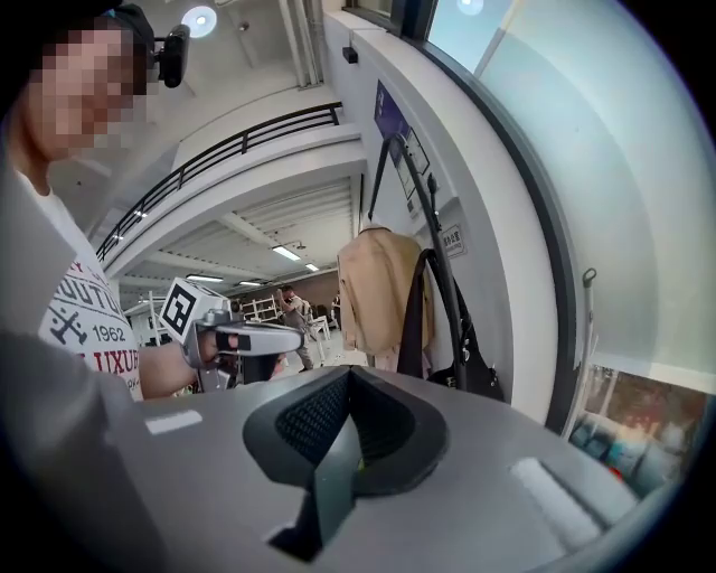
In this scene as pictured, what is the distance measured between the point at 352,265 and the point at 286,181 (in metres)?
1.389

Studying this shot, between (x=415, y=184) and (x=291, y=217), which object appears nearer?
(x=415, y=184)

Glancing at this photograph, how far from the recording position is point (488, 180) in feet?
1.244

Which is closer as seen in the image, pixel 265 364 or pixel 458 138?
pixel 265 364

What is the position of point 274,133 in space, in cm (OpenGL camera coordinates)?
(-115.0, 212.0, -178.8)

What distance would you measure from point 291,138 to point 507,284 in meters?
2.205

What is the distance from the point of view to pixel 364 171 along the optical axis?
5.669 ft

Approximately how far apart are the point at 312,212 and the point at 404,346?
3049mm

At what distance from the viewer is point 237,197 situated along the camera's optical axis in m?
1.550

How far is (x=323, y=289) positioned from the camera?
5738mm

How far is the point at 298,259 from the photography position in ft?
14.895

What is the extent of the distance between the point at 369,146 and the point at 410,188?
2.936 ft

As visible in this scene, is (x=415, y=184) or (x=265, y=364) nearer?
(x=265, y=364)

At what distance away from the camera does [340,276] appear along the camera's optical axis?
972 mm

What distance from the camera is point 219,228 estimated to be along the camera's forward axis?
2.440m

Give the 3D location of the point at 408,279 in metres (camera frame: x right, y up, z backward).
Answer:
(0.292, 0.024, -0.910)

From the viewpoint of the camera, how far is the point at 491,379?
0.385 meters

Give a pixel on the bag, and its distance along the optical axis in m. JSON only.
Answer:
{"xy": [478, 373], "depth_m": 0.379}
